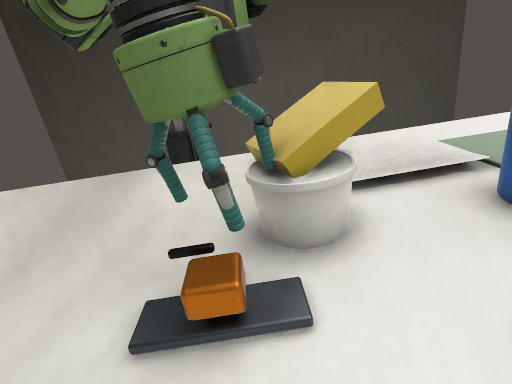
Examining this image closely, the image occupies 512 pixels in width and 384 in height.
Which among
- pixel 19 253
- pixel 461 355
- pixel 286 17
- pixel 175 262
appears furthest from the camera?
pixel 286 17

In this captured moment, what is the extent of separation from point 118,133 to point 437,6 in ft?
13.985

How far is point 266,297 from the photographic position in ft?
0.795

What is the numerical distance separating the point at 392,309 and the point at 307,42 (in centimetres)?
391.1

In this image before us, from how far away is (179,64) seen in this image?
0.631ft

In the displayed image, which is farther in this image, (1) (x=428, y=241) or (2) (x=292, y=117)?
(2) (x=292, y=117)

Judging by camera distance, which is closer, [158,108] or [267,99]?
[158,108]

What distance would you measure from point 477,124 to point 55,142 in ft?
14.728

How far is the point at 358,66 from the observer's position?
12.244 ft

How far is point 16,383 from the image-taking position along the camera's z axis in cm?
21.3

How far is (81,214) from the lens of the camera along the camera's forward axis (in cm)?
50.3

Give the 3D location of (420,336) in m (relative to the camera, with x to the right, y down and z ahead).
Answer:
(0.113, 0.099, 0.201)

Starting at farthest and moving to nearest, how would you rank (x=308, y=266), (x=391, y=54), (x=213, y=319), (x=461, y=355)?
(x=391, y=54)
(x=308, y=266)
(x=213, y=319)
(x=461, y=355)

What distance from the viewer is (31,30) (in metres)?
3.367

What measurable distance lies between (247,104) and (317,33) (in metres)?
3.848

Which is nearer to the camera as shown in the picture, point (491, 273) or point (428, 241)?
point (491, 273)

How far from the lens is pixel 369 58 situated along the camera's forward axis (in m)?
3.705

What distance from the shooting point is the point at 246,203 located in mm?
446

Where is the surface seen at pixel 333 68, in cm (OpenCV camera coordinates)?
(98.2, -156.6, 372.2)

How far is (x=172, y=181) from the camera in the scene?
0.292 m

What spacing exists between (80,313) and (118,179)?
17.74 inches

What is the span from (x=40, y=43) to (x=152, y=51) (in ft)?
14.343

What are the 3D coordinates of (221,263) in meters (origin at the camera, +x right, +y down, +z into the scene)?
(-0.027, 0.056, 0.230)
